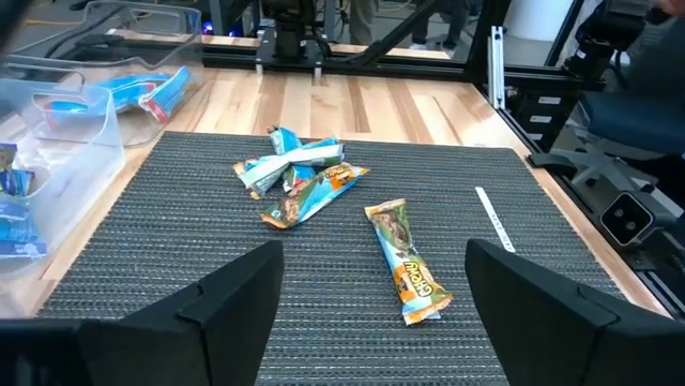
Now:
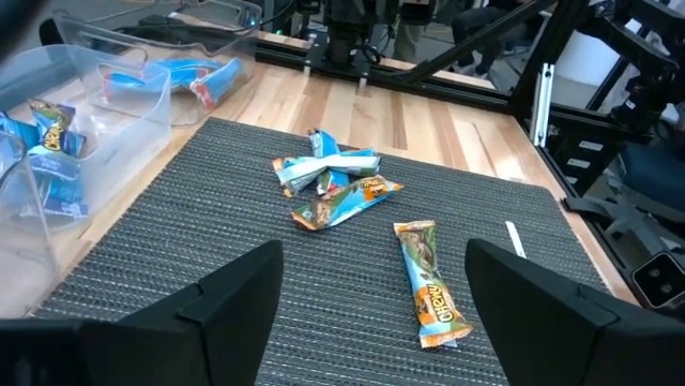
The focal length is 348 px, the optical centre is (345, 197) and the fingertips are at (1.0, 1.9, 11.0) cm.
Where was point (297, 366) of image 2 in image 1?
[285, 366]
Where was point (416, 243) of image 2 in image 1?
[389, 224]
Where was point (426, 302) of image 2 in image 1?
[405, 280]
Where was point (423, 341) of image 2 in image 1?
[407, 318]
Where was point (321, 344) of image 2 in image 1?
[307, 340]
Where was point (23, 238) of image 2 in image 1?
out of view
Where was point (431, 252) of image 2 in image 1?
[405, 230]
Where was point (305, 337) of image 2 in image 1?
[290, 335]
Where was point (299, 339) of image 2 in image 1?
[283, 339]
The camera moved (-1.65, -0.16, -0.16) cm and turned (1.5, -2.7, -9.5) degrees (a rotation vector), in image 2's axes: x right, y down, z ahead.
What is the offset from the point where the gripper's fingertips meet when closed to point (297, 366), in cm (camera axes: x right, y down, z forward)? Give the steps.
In image 1: (285, 366)
Lens distortion: small
With the camera's turn undone = (285, 366) rotated by (-1.5, 2.7, 9.5) degrees = (273, 365)
Disparity in x = 273 - 297 = -24 px
Pixels from centre = 273 - 345 = -72 px
Depth = (focal length · move right - pixels from centre · move ahead) / disparity = (348 · (-1.65) - (-72) · (-0.16)) / (-24) = (-574.2 - 11.52) / (-24) = -585.72 / (-24) = 24.4 cm
Right of the camera = (x - centre x) · depth / focal length = (297 - 345) · 24.4 / 348 = -3.4 cm
Down from the camera = (y - centre y) · depth / focal length = (366 - 197) · 24.4 / 348 = 11.8 cm
From the fingertips = (right, down, depth) - fingertips = (-3.4, 11.8, 24.4) - (1.0, 1.9, 11.0) = (-4.4, 9.9, 13.4) cm
Between the fingers? no
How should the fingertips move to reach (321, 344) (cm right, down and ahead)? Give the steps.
In image 1: (307, 340)
Lens distortion: small
With the camera's turn undone = (307, 340) rotated by (-1.5, 2.7, 9.5) degrees = (299, 343)
Disparity in x = 299 - 321 = -22 px
Pixels from centre = 299 - 345 = -46 px
Depth = (focal length · move right - pixels from centre · move ahead) / disparity = (348 · (-1.65) - (-46) · (-0.16)) / (-22) = (-574.2 - 7.36) / (-22) = -581.56 / (-22) = 26.4 cm
Right of the camera = (x - centre x) · depth / focal length = (321 - 345) · 26.4 / 348 = -1.8 cm
Down from the camera = (y - centre y) · depth / focal length = (344 - 197) · 26.4 / 348 = 11.2 cm
From the fingertips = (right, down, depth) - fingertips = (-1.8, 11.2, 26.4) - (1.0, 1.9, 11.0) = (-2.8, 9.3, 15.4) cm
Between the fingers? no
